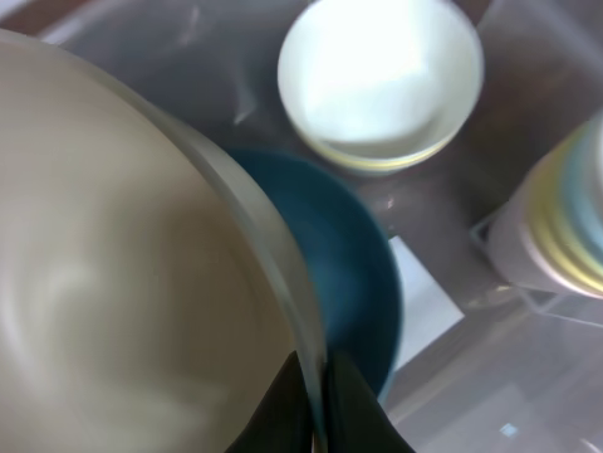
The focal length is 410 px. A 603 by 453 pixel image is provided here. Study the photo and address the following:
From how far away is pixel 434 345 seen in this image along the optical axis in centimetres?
26.6

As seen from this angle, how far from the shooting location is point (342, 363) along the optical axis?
8.3cm

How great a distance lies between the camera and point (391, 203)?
0.953ft

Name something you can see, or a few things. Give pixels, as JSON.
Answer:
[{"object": "blue bowl", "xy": [344, 263]}]

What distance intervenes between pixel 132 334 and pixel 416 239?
7.95 inches

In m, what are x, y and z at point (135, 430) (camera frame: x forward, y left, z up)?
(0.140, 0.057, -0.070)

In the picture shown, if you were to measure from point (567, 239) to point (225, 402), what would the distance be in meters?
0.141

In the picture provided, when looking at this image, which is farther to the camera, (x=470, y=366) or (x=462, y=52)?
(x=470, y=366)

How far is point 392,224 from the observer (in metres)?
0.287

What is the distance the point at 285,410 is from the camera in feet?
0.213

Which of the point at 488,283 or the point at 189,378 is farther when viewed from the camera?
the point at 488,283

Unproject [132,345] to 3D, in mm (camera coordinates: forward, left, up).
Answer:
(138, 57, -40)

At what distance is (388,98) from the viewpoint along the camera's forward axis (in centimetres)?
25.5

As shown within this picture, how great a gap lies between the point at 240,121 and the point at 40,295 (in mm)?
208

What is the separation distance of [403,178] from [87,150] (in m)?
0.221

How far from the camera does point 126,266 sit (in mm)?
135

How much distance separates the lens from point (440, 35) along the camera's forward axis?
23.6cm
